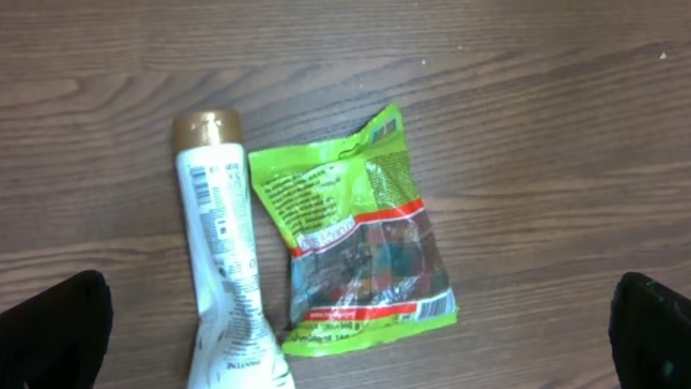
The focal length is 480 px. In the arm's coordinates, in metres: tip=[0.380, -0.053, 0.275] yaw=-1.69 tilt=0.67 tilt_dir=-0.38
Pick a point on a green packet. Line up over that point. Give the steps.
Green packet: pixel (333, 186)
Where the gripper would land: (278, 243)
Offset right in the image ~ 0.034 m
Offset up in the image ~ 0.041 m
Image right, in the arm's axes = (cos(yaw), sin(yaw)) = (cos(-1.69), sin(-1.69)) = (-0.119, -0.993)
Image up, in the arm's axes = (-sin(yaw), cos(yaw)) = (0.993, -0.119)
Move = offset right * image right + offset up * image up = 0.034 * (-0.119, -0.993) + 0.041 * (0.993, -0.119) = (0.037, -0.039) m
Goal = tip + move = (0.380, -0.053) + (0.037, -0.039) = (0.417, -0.092) m
Length of the move = sqrt(0.037**2 + (-0.039)**2) = 0.054 m
Lined up already (within 0.02 m)? 0.054 >= 0.02, so no
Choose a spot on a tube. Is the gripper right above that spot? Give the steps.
Tube: pixel (240, 364)
Where the gripper would land: (278, 243)
Offset right in the image ~ -0.024 m
Offset up in the image ~ -0.074 m
Image right, in the arm's axes = (cos(yaw), sin(yaw)) = (cos(-1.69), sin(-1.69)) = (-0.119, -0.993)
Image up, in the arm's axes = (-sin(yaw), cos(yaw)) = (0.993, -0.119)
Move = offset right * image right + offset up * image up = -0.024 * (-0.119, -0.993) + (-0.074) * (0.993, -0.119) = (-0.071, 0.033) m
Goal = tip + move = (0.380, -0.053) + (-0.071, 0.033) = (0.309, -0.020) m
Length of the move = sqrt((-0.071)**2 + 0.033**2) = 0.078 m
Lined up (within 0.02 m)? 0.078 >= 0.02, so no
